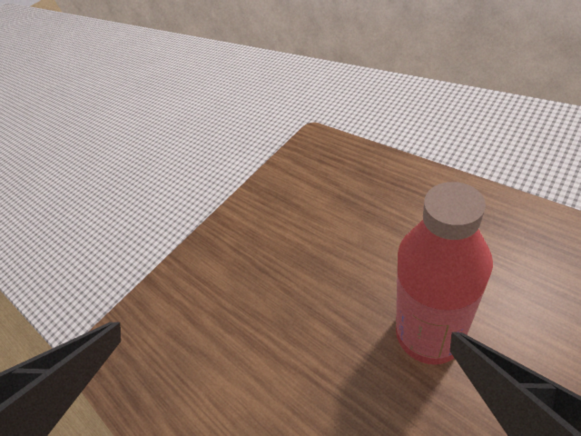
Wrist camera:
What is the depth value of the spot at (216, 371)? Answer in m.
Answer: 0.35 m.
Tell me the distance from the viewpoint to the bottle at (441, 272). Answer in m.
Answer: 0.22 m.
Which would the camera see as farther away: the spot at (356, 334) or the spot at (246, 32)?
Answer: The spot at (246, 32).
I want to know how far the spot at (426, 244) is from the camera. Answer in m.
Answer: 0.22 m.
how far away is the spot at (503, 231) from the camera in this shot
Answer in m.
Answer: 0.38 m.
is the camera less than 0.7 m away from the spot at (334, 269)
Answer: Yes.
